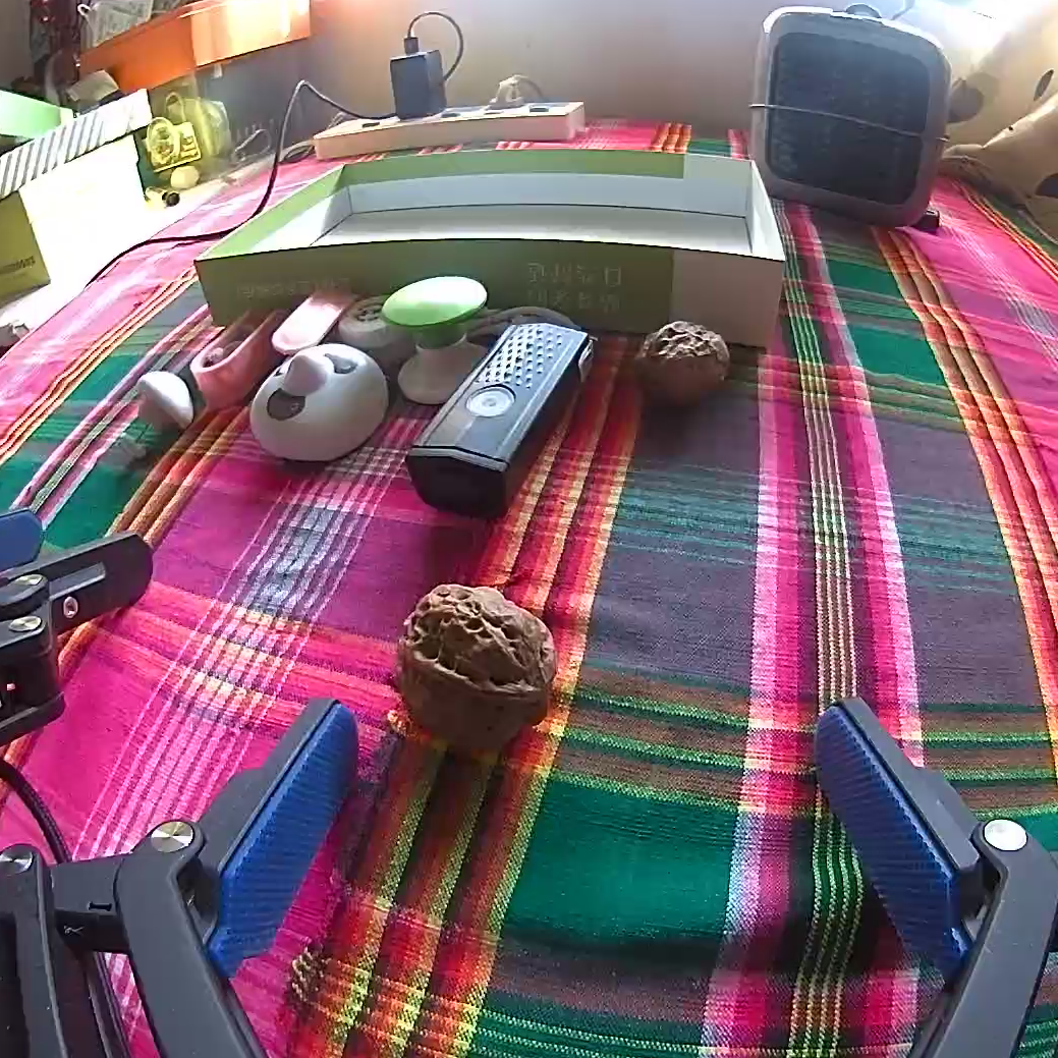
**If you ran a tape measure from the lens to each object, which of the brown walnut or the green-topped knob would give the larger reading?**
The green-topped knob

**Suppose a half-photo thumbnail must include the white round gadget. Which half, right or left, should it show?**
Left

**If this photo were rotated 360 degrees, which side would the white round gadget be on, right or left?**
Left

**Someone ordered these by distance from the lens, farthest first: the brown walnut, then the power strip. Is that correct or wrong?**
Wrong

